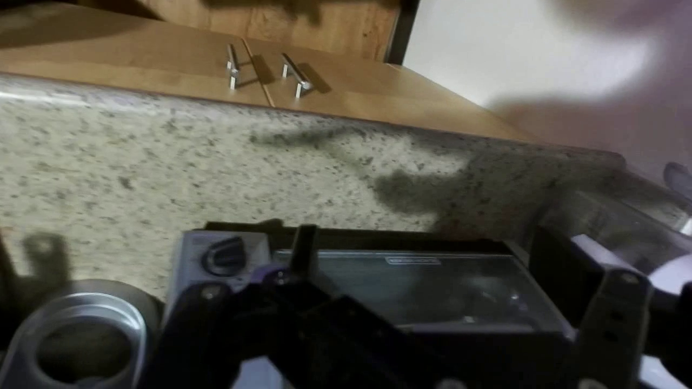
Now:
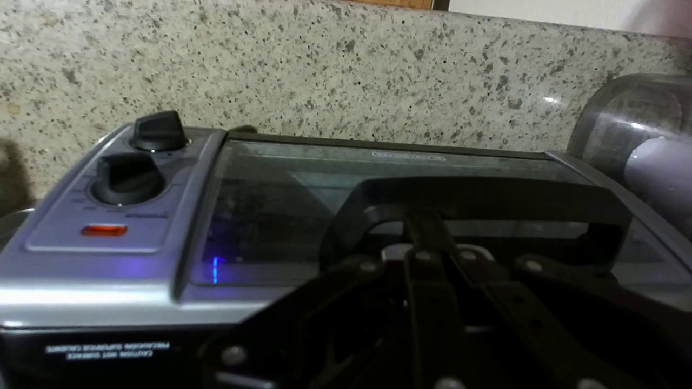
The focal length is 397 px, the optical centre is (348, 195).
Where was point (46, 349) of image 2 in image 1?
out of view
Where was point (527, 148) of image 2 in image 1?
[490, 230]
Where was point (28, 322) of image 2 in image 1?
out of view
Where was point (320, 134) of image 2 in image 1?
[334, 224]
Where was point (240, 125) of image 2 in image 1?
[269, 218]
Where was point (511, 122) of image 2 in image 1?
[480, 212]
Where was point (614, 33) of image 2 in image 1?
[561, 152]
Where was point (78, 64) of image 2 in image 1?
[134, 173]
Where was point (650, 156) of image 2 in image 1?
hidden
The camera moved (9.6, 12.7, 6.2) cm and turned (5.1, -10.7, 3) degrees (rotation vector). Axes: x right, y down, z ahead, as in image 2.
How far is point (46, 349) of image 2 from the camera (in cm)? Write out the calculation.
In image 1: out of view, so can't triangulate
Depth by eye ≈ 17.3 cm
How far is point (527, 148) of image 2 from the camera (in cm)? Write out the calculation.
In image 1: (490, 230)
Lens distortion: small
Without the rotation = (490, 230) rotated by (-5.1, 10.7, -3) degrees = (586, 261)
Shift in y = 261 - 148 = 113 px
Pixels from centre = 261 - 195 = 66 px
Depth = (focal length * move down - pixels from centre * move ahead) / shift = (397 * 12.7 - 66 * 6.2) / 113 = (5041.9 - 409.2) / 113 = 4632.7 / 113 = 41.0 cm
